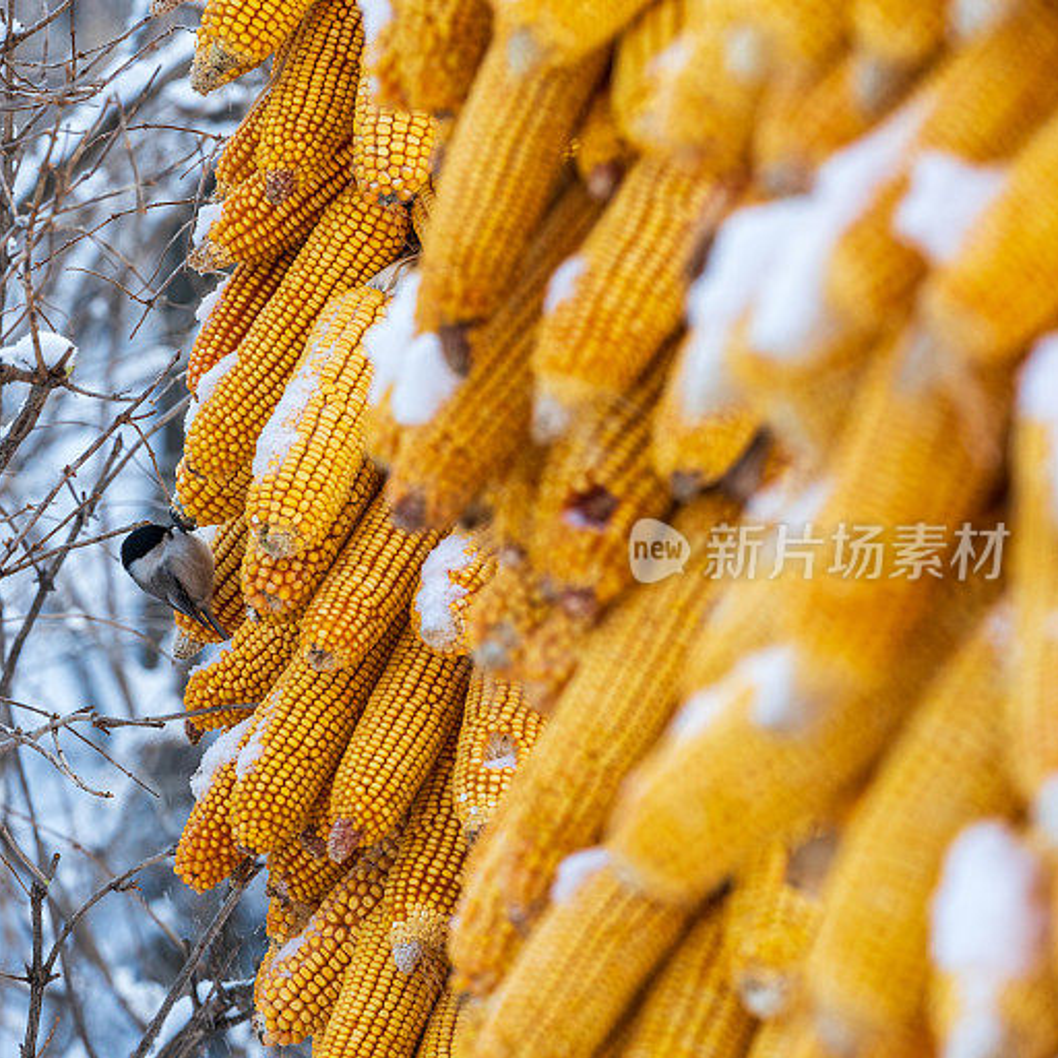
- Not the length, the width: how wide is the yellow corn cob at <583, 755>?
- About 5.2 cm
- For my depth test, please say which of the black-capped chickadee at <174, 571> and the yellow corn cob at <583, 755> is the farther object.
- The black-capped chickadee
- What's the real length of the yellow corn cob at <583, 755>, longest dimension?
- About 17.6 cm
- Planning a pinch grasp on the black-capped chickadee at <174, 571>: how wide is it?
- About 4.1 cm
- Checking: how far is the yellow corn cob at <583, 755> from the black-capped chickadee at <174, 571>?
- About 56.6 cm
